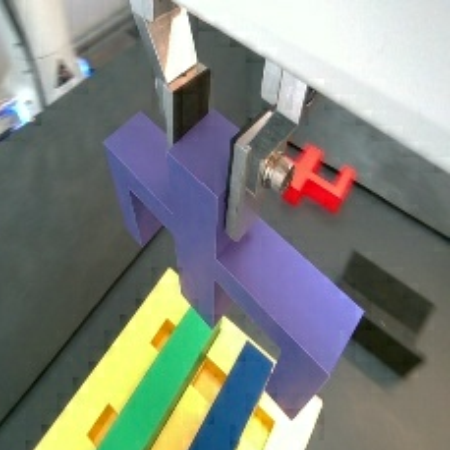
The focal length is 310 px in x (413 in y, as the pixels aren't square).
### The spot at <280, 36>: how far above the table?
14.7 in

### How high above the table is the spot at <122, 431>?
3.1 in

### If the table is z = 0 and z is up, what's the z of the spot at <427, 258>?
0.0 in

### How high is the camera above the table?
16.1 in

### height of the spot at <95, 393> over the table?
2.1 in

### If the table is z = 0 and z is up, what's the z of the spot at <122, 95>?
5.1 in

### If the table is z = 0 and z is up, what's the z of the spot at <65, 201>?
3.7 in

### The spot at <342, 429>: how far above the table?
0.0 in

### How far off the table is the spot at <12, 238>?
4.0 in

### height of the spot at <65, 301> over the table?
1.3 in

